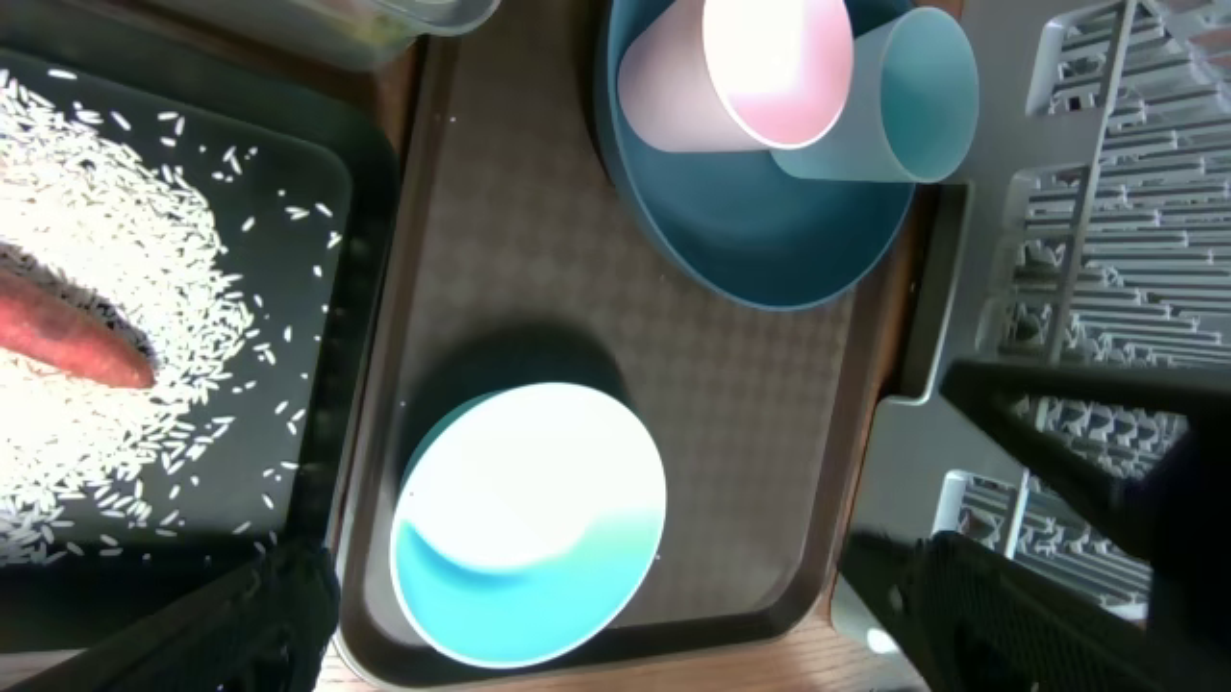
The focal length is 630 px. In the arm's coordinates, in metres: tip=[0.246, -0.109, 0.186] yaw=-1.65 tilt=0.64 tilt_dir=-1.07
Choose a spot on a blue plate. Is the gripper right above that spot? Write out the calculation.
Blue plate: pixel (776, 237)
Going straight down, the gripper lands at: (376, 380)
Gap right in the image ≈ 0.214 m
Gap up in the image ≈ 0.064 m
Image right, in the arm's axes = (cos(yaw), sin(yaw)) = (cos(-1.65), sin(-1.65)) = (-0.079, -0.997)
Image up, in the arm's axes = (-sin(yaw), cos(yaw)) = (0.997, -0.079)
Move = gap right × image right + gap up × image up = 0.214 × (-0.079, -0.997) + 0.064 × (0.997, -0.079) = (0.047, -0.218) m
New position = tip + move = (0.246, -0.109) + (0.047, -0.218) = (0.293, -0.327) m
Length of the move = √(0.047² + (-0.218)²) = 0.223 m
Lined up (within 0.02 m)? 0.223 ≥ 0.02, so no
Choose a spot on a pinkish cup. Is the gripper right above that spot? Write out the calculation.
Pinkish cup: pixel (737, 68)
Going straight down, the gripper lands at: (376, 380)
Gap right in the image ≈ 0.140 m
Gap up in the image ≈ 0.130 m
Image right, in the arm's axes = (cos(yaw), sin(yaw)) = (cos(-1.65), sin(-1.65)) = (-0.079, -0.997)
Image up, in the arm's axes = (-sin(yaw), cos(yaw)) = (0.997, -0.079)
Move = gap right × image right + gap up × image up = 0.140 × (-0.079, -0.997) + 0.130 × (0.997, -0.079) = (0.119, -0.150) m
New position = tip + move = (0.246, -0.109) + (0.119, -0.150) = (0.365, -0.259) m
Length of the move = √(0.119² + (-0.150)²) = 0.191 m
Lined up (within 0.02 m)? 0.191 ≥ 0.02, so no
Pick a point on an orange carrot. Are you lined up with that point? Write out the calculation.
Orange carrot: pixel (52, 333)
Going straight down, the gripper lands at: (376, 380)
Gap right in the image ≈ -0.095 m
Gap up in the image ≈ 0.025 m
Image right, in the arm's axes = (cos(yaw), sin(yaw)) = (cos(-1.65), sin(-1.65)) = (-0.079, -0.997)
Image up, in the arm's axes = (-sin(yaw), cos(yaw)) = (0.997, -0.079)
Move = gap right × image right + gap up × image up = -0.095 × (-0.079, -0.997) + 0.025 × (0.997, -0.079) = (0.032, 0.093) m
New position = tip + move = (0.246, -0.109) + (0.032, 0.093) = (0.278, -0.016) m
Length of the move = √(0.032² + 0.093²) = 0.098 m
Lined up (within 0.02 m)? 0.098 ≥ 0.02, so no
